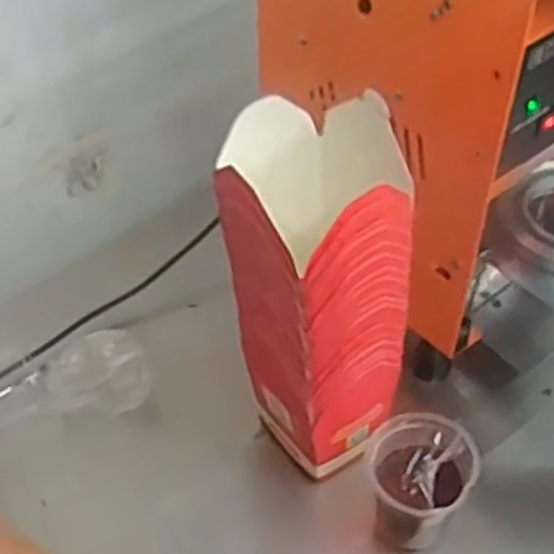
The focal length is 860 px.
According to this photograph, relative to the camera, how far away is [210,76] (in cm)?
109.6

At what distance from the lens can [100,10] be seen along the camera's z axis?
3.342ft

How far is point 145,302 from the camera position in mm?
937

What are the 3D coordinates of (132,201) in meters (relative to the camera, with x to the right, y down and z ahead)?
(-0.196, -0.102, 1.164)

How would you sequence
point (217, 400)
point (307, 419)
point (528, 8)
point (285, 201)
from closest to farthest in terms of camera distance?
point (528, 8), point (285, 201), point (307, 419), point (217, 400)

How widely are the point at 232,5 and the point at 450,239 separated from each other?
48.0 centimetres

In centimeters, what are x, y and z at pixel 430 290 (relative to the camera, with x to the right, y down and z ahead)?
(13.6, 1.3, 77.4)

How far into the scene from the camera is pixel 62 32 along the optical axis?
1004 mm

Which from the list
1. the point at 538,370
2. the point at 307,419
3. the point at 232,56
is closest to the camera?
the point at 307,419

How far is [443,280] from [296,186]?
0.632ft

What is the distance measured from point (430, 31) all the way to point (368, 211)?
0.171 metres

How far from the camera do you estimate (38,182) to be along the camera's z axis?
1.084 m

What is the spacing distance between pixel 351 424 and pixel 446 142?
236mm

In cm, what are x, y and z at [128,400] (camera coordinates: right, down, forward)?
(-14.5, 12.1, 82.2)

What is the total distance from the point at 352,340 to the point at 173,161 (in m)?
0.601

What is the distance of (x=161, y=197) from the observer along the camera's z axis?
3.834 ft

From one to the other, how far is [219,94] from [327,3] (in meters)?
0.428

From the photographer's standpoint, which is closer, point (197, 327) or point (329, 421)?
point (329, 421)

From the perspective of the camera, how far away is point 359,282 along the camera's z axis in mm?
577

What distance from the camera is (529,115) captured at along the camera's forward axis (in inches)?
24.70

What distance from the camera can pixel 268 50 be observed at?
30.83 inches

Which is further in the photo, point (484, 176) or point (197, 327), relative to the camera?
point (197, 327)
